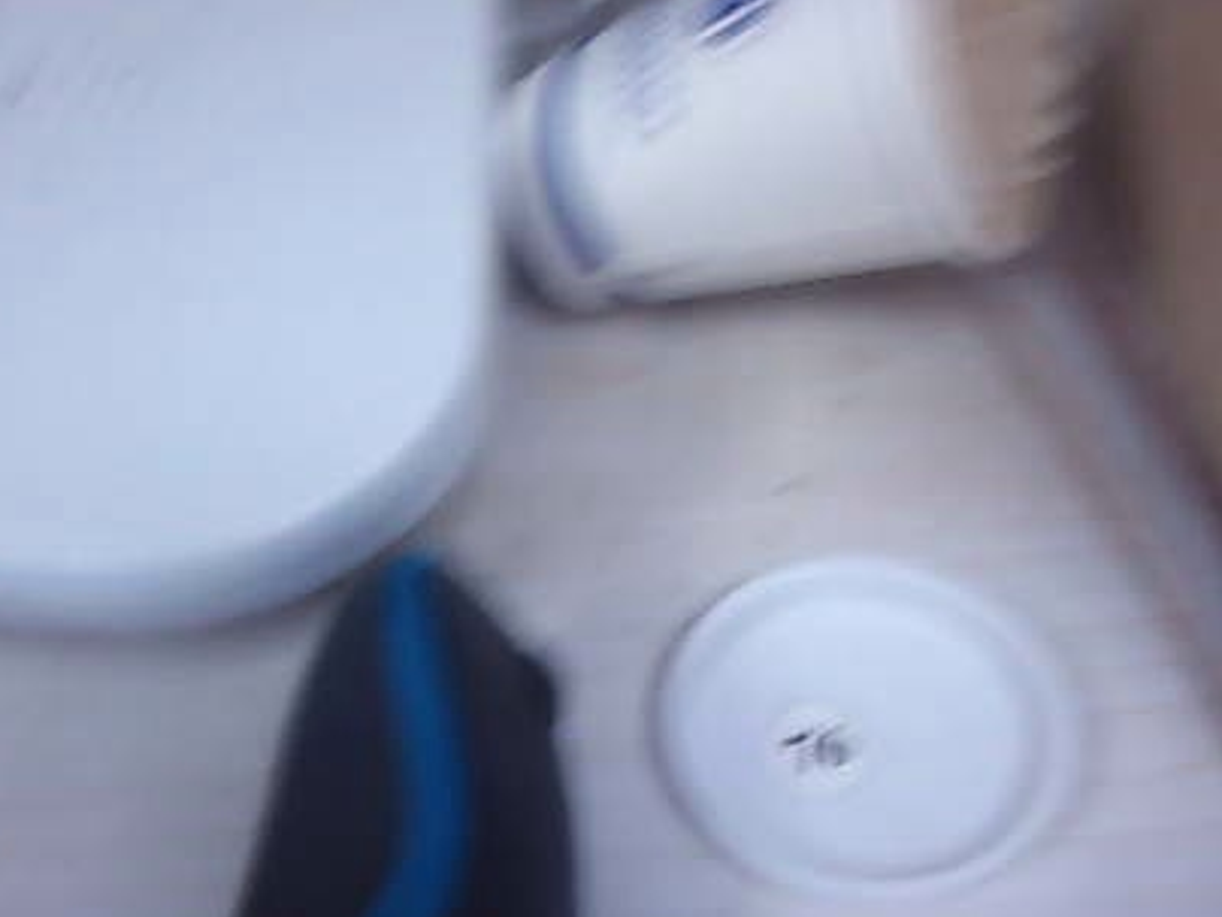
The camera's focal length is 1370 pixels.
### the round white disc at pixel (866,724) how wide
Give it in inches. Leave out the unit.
2.9

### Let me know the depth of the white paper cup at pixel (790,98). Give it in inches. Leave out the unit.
9.8

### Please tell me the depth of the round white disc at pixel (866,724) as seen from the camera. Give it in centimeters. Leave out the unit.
24.1

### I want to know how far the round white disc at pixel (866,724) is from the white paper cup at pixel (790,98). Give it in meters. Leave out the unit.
0.113

